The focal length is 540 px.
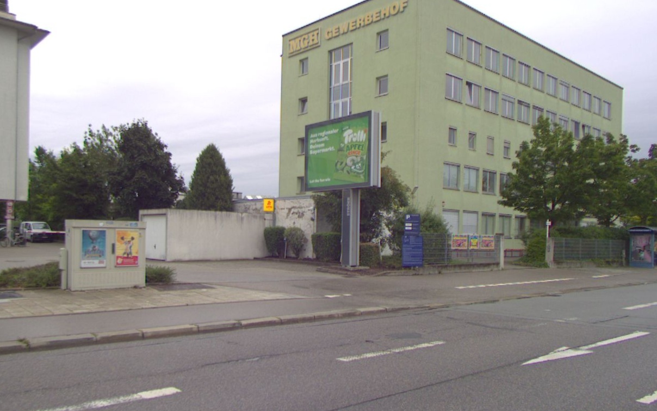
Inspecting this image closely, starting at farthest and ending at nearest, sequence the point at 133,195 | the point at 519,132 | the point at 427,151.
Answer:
the point at 519,132 → the point at 427,151 → the point at 133,195

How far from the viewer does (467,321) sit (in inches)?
442

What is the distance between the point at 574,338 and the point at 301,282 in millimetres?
8460

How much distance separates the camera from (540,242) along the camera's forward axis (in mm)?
32028

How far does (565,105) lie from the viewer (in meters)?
56.8

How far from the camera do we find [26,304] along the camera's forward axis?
9828mm

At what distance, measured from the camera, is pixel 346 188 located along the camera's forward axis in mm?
21757

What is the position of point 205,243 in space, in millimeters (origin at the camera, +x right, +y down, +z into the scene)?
(-5963, 1771, 25679)

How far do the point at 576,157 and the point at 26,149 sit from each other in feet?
116

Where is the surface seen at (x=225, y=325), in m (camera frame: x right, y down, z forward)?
(-1.88, 2.10, 9.62)

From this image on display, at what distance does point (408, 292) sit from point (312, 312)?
5.70m

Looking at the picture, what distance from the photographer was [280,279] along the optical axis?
16.8 meters

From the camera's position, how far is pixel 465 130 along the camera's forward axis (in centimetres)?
4408

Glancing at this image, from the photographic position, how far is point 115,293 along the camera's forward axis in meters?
11.7

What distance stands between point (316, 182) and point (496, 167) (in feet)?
91.4

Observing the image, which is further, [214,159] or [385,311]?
[214,159]

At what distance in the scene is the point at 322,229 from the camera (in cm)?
2686

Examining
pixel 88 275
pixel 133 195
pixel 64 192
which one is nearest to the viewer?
pixel 88 275

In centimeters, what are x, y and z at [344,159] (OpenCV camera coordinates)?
(56, -174, 2203)

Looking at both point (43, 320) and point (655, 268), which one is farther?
point (655, 268)

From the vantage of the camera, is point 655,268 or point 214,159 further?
point 655,268

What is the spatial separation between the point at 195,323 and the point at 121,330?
4.45 feet

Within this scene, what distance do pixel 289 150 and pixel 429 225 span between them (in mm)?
26673
